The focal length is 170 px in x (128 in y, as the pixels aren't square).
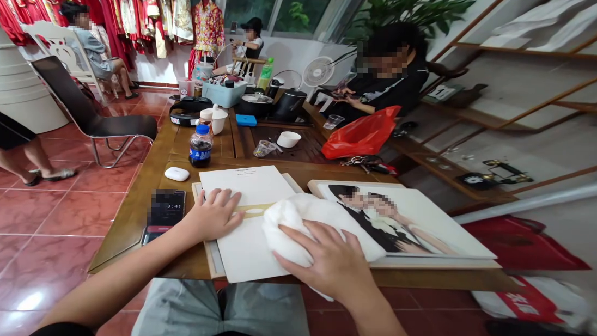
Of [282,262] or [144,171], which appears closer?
[282,262]

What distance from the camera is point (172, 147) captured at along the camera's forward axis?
477 mm

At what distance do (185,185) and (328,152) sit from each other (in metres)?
0.584

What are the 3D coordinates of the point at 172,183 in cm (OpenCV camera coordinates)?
(-29.6, 4.7, 36.6)

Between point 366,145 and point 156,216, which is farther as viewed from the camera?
point 366,145

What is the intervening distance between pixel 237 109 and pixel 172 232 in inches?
35.81

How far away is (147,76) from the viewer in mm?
2448

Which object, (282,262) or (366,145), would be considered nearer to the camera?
(282,262)

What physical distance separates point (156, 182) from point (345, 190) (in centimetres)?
47.6

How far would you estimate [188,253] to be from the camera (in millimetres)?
253

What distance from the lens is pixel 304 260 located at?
0.885 ft

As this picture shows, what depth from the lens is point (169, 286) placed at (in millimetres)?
303

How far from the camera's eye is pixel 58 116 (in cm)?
91.1

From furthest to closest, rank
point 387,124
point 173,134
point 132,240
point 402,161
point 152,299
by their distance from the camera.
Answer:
point 402,161, point 387,124, point 173,134, point 152,299, point 132,240

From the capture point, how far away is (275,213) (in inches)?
12.68

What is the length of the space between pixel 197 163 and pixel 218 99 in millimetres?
601

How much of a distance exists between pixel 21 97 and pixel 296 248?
7.332 ft

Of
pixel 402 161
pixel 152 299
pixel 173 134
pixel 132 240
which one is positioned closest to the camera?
pixel 132 240

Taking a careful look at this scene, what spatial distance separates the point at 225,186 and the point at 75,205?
129.5 cm

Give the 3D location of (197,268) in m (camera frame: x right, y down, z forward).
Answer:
(-0.151, 0.227, 0.242)

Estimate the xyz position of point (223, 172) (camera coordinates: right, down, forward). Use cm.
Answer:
(-16.7, 1.1, 41.0)

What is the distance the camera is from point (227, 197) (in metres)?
0.336

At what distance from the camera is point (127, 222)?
233mm
